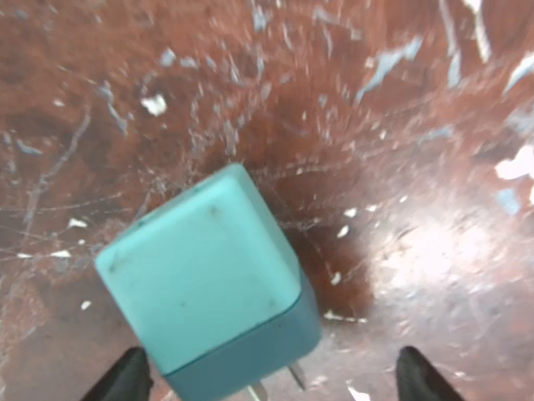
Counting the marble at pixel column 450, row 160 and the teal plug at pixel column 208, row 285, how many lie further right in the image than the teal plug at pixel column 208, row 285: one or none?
One
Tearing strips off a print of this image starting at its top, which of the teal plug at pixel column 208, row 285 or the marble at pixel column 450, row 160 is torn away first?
The marble
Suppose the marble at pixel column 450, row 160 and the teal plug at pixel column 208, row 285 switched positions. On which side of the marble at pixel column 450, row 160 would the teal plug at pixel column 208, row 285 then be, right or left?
Right
